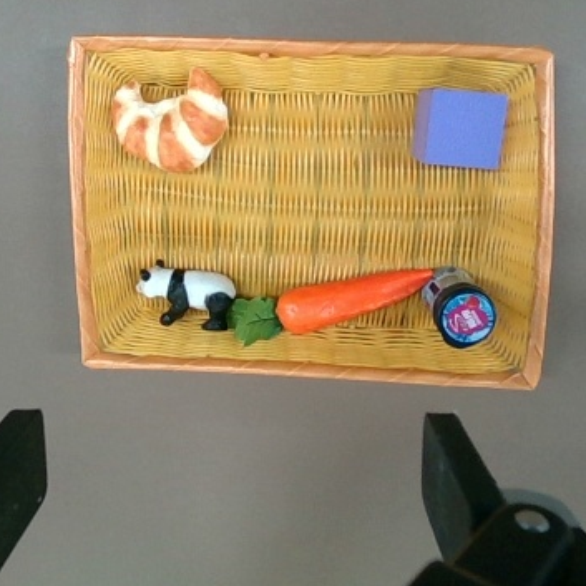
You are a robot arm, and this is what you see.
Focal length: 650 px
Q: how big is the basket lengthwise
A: 39.8 centimeters
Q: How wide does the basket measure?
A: 27.9 centimeters
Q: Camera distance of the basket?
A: 59.3 centimeters
